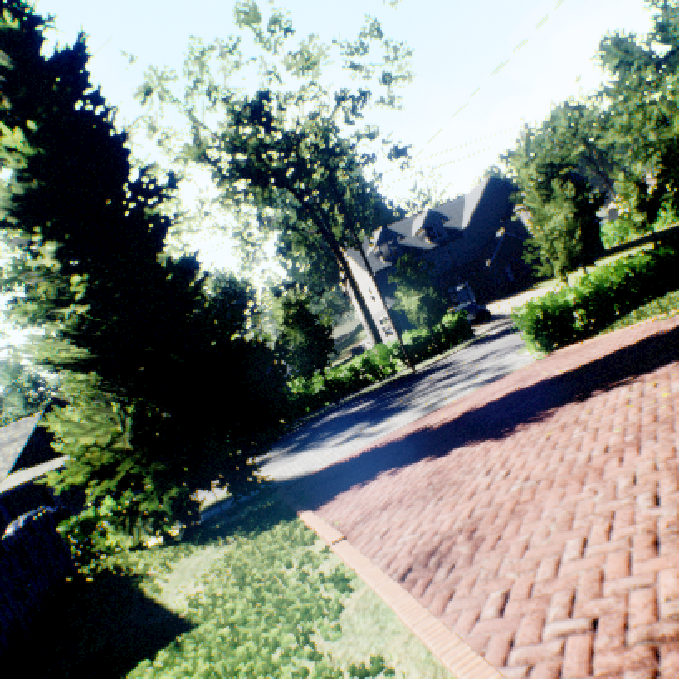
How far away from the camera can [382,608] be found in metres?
4.23

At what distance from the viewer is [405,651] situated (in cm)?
348

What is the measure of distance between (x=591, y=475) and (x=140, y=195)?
513 inches

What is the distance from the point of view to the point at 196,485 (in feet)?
40.4

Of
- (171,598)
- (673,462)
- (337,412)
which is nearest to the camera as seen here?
(673,462)

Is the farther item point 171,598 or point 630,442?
point 171,598

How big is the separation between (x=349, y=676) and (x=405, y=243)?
167 feet

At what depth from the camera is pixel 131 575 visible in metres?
9.38

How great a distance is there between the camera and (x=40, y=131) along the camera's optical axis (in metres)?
12.0

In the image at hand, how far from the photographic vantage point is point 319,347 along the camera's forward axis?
2934 centimetres

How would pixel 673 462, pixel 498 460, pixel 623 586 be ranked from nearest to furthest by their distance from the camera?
pixel 623 586 → pixel 673 462 → pixel 498 460

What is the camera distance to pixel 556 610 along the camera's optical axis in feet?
10.2

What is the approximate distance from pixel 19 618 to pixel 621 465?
8064 millimetres

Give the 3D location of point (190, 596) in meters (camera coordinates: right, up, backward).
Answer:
(-2.06, -3.63, -7.40)

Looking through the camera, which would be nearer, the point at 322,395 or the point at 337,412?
the point at 337,412

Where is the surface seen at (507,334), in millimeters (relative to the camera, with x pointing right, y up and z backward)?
(9326, 200, -28639)

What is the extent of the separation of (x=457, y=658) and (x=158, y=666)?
341cm

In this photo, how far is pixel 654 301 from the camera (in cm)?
1687

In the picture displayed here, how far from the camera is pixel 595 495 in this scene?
4.40m

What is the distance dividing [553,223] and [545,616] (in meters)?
20.4

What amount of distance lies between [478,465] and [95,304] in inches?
381

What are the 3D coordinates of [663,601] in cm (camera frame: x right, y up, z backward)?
(182, -148, -275)
